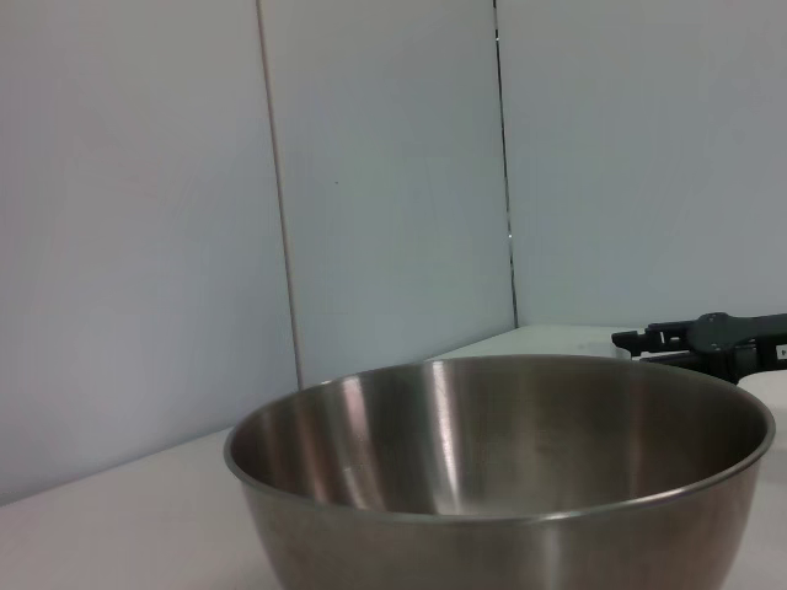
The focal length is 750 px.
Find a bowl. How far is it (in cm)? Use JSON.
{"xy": [503, 481], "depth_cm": 41.0}
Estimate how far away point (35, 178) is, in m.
0.528
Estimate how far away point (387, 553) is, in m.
0.239
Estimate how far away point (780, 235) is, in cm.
77.2
